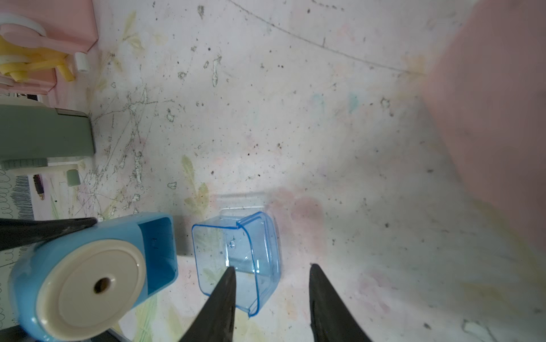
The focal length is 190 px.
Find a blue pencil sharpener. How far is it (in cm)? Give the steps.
Location: (80, 278)
Edges: (81, 230), (113, 324)
Size in the image = sqrt((113 - 81)**2 + (324 - 230)**2) = 99 px
True size ~ 5.9 cm
Distance = focal length * true size / size in the image = 190 * 5.9 / 99 = 11.3 cm
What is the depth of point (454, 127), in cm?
8.9
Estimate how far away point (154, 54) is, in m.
0.189
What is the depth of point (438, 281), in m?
0.098
